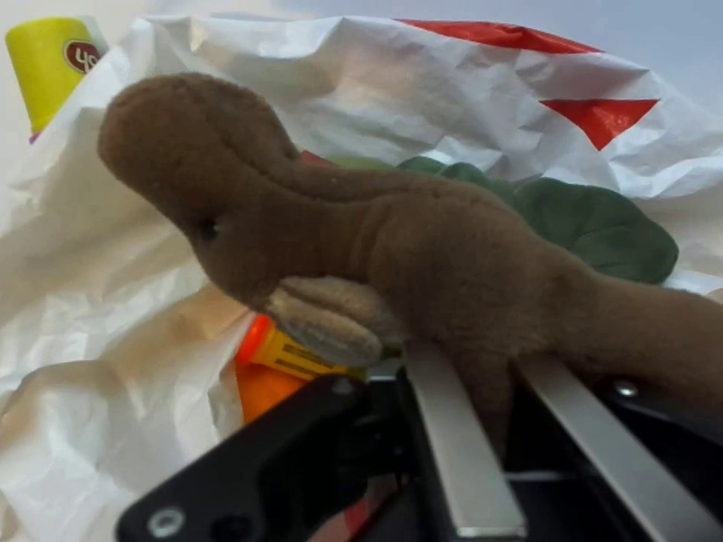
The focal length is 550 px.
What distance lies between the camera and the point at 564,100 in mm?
243

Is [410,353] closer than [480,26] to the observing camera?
Yes

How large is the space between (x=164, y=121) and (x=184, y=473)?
7.4 cm

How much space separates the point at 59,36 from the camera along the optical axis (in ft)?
0.842

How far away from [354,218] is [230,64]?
0.147 meters

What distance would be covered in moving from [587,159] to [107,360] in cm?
23.6

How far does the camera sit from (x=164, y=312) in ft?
0.808

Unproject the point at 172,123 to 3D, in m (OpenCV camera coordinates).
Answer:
(-0.041, -0.032, 0.120)

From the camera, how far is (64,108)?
0.671 ft

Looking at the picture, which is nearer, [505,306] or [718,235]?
[505,306]

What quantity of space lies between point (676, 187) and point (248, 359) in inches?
8.23

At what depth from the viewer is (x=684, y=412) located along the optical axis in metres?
0.113

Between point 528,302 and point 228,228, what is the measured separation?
2.72 inches

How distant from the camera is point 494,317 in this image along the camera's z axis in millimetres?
121

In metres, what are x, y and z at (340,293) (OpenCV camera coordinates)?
(-0.005, 0.005, 0.127)

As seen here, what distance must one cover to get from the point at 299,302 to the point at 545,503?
2.66 inches

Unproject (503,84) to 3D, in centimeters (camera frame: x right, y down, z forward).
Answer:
(6.1, -8.1, 24.2)

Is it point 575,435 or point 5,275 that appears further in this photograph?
point 5,275

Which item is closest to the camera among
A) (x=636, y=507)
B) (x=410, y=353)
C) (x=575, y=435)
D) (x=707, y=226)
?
(x=636, y=507)

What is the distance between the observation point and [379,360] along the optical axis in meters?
0.134

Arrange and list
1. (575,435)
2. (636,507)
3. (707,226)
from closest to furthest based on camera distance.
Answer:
(636,507) → (575,435) → (707,226)

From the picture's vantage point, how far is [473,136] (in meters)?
0.250

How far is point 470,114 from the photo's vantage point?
24.7cm
